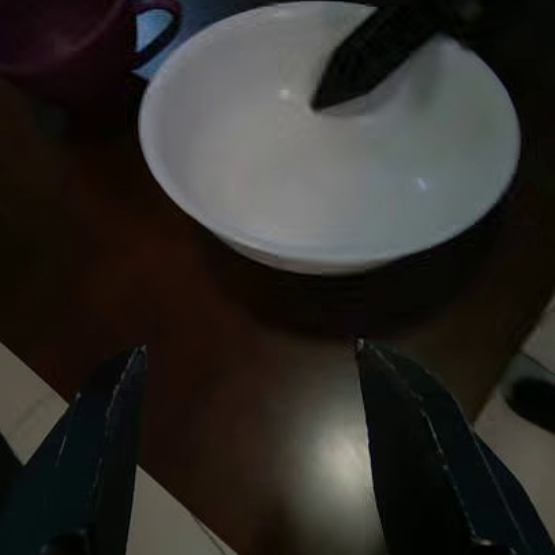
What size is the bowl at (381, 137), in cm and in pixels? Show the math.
Actual size ≈ 15.0 cm
Opposite edges: (141, 137), (518, 137)
Size in pixels = 518 − 141 = 377 px
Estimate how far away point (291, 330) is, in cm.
25.4
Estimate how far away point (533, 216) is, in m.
0.25
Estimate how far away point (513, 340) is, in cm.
23.0
